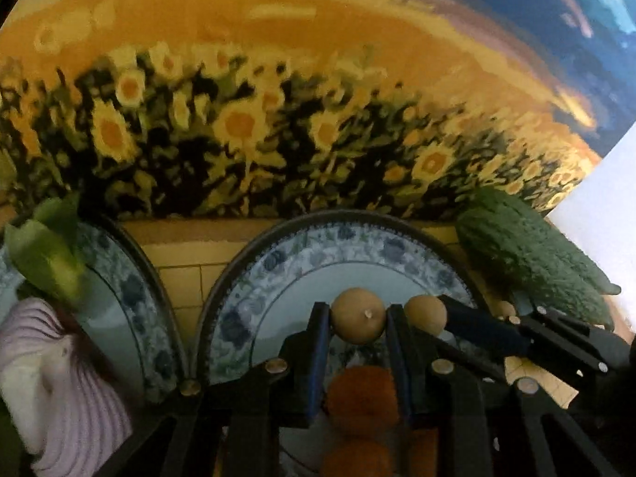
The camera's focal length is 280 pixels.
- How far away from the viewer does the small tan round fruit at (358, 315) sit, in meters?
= 0.108
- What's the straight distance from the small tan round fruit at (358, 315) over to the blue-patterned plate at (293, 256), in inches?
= 2.1
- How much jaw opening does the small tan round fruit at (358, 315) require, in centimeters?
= 2.2
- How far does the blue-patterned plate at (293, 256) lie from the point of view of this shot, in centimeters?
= 14.6
